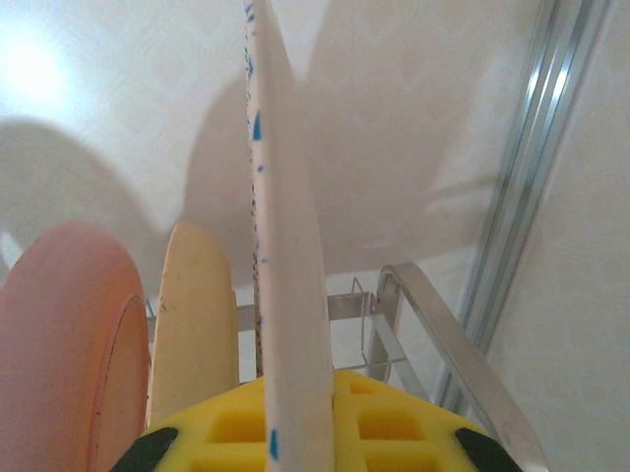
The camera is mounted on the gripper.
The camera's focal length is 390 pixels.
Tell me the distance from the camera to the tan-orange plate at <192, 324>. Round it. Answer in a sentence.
Looking through the camera, the tan-orange plate at <192, 324> is about 6 in away.
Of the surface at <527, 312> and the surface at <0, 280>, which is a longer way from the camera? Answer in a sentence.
Measured from the camera, the farther of the surface at <527, 312> and the surface at <0, 280> is the surface at <527, 312>.
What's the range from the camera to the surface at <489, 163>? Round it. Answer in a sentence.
The distance between the lens and the surface at <489, 163> is 15 in.
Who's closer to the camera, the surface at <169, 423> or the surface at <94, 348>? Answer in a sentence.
Checking the surface at <169, 423> against the surface at <94, 348>, the one with less depth is the surface at <169, 423>.
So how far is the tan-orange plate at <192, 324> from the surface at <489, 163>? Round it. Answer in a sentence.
A straight line from the tan-orange plate at <192, 324> to the surface at <489, 163> would be 13 in long.
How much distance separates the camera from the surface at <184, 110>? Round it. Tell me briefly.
The surface at <184, 110> is at a depth of 12 in.
